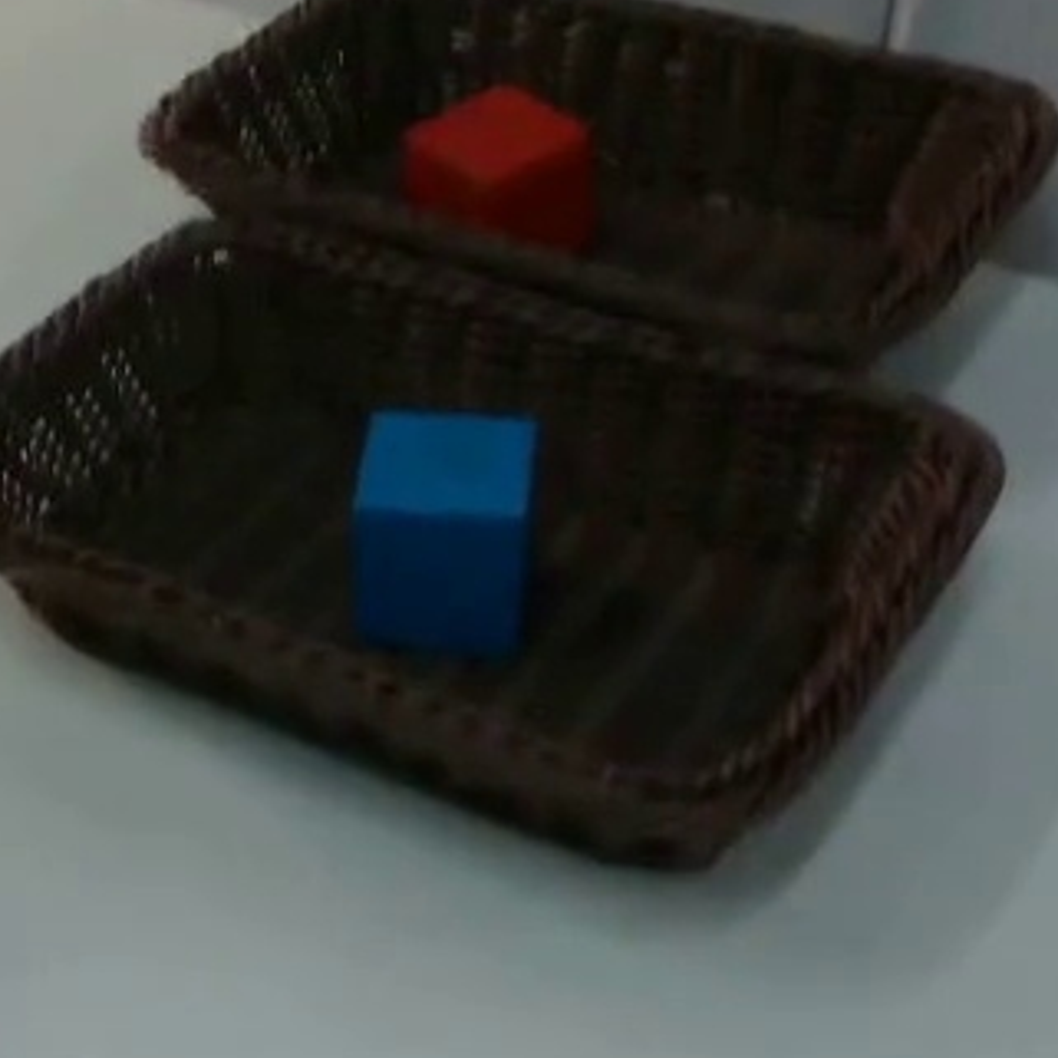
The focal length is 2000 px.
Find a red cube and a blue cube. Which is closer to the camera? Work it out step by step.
Red cube: pixel (505, 163), depth ≈ 69.8 cm
Blue cube: pixel (446, 476), depth ≈ 57.5 cm
Comparison: 57.5 < 69.8
Closer: blue cube
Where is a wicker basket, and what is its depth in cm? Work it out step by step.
Position in the image: (805, 192)
Endpoints: (213, 63), (992, 236)
Span in pixels = √((992 - 213)² + (236 - 63)²) = 798 px
Real span ≈ 28.9 cm
Depth = focal length · real span / span in pixels = 2000 · 28.9 / 798 = 72.4 cm
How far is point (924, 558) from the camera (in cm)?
53.6
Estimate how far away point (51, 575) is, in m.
0.564
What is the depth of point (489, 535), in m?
0.565
